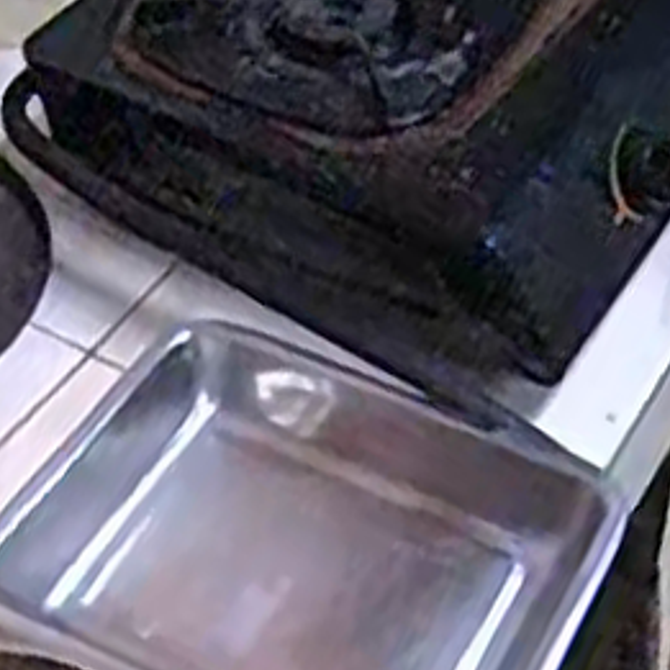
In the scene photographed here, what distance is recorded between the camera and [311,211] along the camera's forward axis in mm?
880

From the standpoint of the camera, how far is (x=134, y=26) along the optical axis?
0.943m

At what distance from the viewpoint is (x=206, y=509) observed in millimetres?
844

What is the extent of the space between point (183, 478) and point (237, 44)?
0.871 feet

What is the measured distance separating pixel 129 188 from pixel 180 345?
0.107 m

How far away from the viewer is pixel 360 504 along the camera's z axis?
2.761 feet

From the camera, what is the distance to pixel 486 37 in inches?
37.11

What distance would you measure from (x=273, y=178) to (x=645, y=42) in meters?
0.256

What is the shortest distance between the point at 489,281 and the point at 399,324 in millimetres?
62

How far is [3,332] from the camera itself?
36.41 inches

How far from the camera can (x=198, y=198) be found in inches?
35.87

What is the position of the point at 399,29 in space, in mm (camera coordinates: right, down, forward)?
(38, -182, 926)

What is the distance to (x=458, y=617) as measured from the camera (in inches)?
31.30

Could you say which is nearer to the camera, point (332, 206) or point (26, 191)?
point (332, 206)

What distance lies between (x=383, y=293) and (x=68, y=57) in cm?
23.3

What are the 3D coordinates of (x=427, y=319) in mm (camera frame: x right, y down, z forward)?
(52, -9, 880)

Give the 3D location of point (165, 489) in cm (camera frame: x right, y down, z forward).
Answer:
(-9.0, 8.1, 85.3)

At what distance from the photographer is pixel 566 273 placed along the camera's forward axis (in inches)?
33.90

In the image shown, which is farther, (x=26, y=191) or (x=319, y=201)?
(x=26, y=191)

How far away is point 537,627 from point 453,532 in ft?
0.216
